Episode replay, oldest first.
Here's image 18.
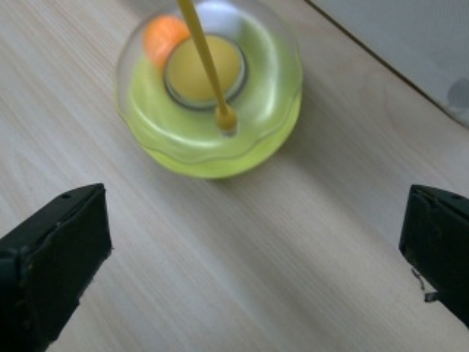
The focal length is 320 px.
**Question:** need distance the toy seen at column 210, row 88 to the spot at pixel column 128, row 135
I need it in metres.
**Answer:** 0.08 meters

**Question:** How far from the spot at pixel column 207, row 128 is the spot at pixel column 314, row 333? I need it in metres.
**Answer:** 0.12 meters

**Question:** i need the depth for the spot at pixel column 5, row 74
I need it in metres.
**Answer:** 0.21 meters

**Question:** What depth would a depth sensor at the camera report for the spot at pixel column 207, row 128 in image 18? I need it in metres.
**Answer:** 0.14 meters

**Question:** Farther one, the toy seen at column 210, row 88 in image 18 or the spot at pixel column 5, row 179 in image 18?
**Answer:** The spot at pixel column 5, row 179 in image 18

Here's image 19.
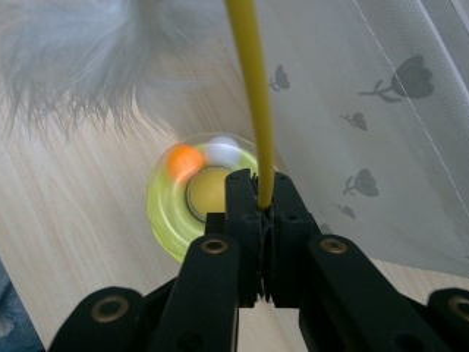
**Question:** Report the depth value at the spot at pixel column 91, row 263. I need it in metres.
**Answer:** 0.28 meters

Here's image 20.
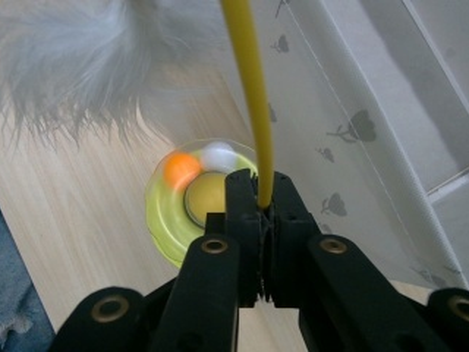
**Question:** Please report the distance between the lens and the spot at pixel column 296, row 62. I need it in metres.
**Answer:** 0.21 meters

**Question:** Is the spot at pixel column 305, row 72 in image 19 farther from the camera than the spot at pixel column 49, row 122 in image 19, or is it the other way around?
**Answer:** The spot at pixel column 49, row 122 in image 19

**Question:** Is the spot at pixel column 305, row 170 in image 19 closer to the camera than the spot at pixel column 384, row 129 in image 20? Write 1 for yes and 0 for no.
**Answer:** 0

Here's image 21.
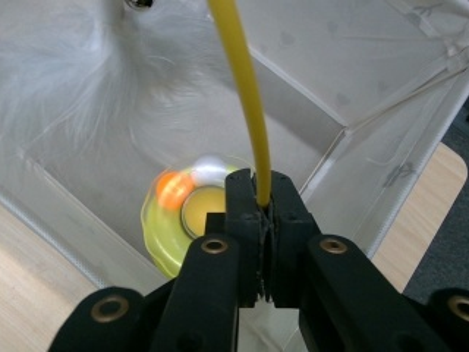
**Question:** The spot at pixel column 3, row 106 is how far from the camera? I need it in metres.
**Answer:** 0.35 meters

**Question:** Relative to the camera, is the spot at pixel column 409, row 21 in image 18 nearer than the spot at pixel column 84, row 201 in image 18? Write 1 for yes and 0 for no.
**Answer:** 0

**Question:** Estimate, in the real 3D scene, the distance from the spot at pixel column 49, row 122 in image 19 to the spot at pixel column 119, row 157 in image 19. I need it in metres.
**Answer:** 0.07 meters

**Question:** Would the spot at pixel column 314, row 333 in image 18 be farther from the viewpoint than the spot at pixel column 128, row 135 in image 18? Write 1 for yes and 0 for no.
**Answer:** 0

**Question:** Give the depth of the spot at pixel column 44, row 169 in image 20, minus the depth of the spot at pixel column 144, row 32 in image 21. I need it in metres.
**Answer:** -0.07 meters

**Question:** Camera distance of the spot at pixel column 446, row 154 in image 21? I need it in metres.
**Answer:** 0.41 meters

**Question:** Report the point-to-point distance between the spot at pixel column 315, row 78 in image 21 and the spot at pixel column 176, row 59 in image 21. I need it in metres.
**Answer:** 0.17 meters

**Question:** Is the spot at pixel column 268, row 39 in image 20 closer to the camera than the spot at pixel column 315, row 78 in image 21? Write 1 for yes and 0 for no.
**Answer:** 1

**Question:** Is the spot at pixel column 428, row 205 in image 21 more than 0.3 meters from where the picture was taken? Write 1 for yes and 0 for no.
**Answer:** 1

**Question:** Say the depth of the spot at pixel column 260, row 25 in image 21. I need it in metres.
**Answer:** 0.36 meters

